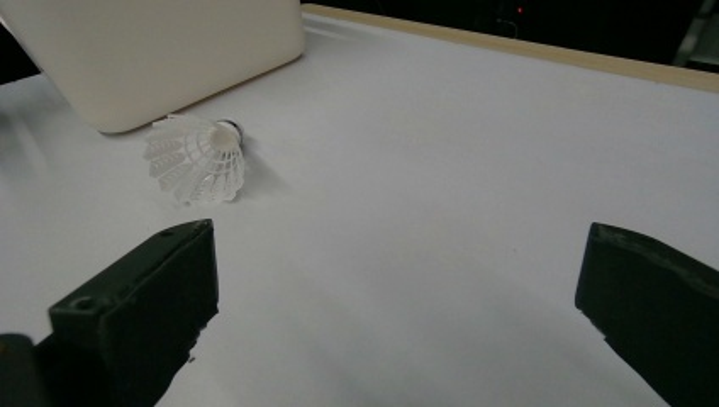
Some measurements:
**Question:** What is the depth value of the bin @ x=153, y=51 (centimeters)?
**Answer:** 31.6 centimeters

**Question:** What is the depth value of the point at x=246, y=190 (centimeters)?
**Answer:** 25.9 centimeters

**Question:** What is the depth value of the point at x=99, y=100 (centimeters)?
**Answer:** 31.0 centimeters

